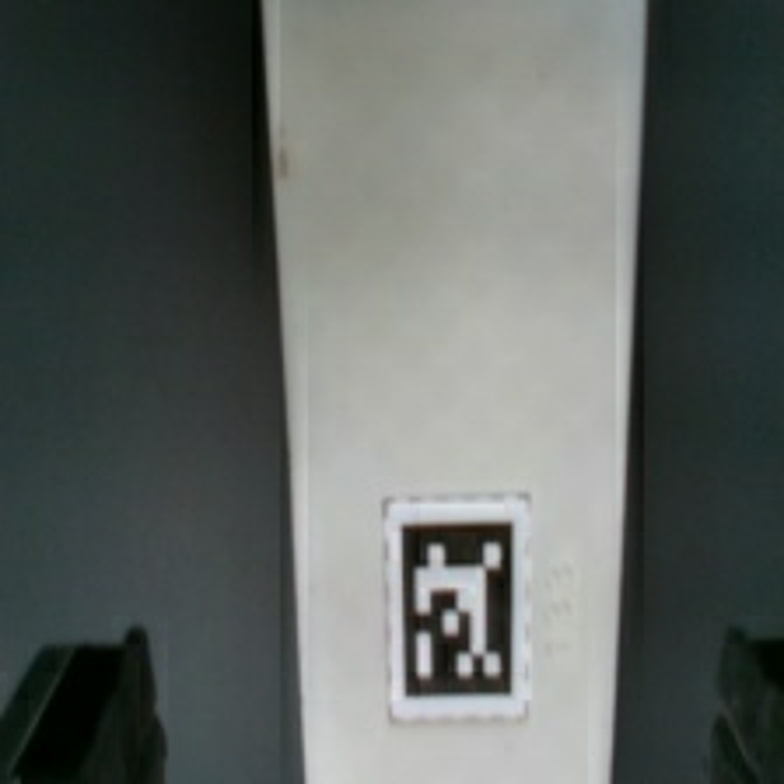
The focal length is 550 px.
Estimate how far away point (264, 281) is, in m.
0.125
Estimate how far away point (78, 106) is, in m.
0.120
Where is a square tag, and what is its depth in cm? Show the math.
Location: (456, 568)
Edge pixels: (391, 609), (527, 606)
Apparent size = sqrt((527 - 391)**2 + (609 - 606)**2) = 136 px
True size ~ 2.5 cm
Distance = focal length * true size / apparent size = 550 * 2.5 / 136 = 10.1 cm
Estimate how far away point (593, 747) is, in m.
0.107
